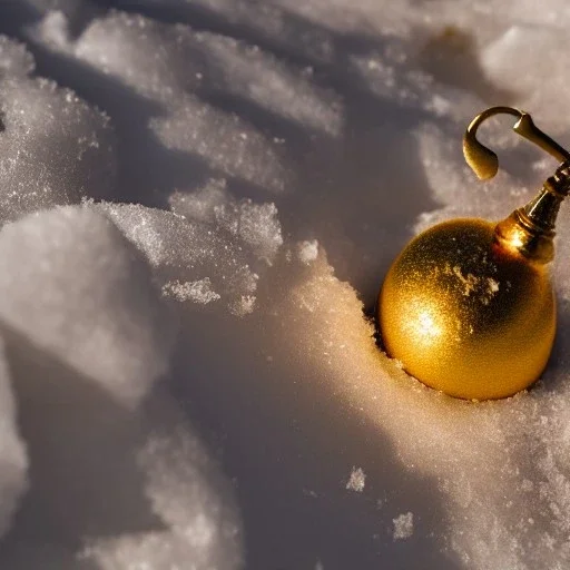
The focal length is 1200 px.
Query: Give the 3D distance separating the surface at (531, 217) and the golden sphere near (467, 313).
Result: About 3.8cm, straight-line.
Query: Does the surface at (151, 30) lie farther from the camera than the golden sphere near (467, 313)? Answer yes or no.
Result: yes
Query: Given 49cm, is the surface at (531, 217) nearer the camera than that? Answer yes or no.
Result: yes
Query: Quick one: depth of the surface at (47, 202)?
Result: It's roughly 40.5cm from the lens.
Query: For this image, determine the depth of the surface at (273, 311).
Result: The camera is 40.4cm from the surface at (273, 311).
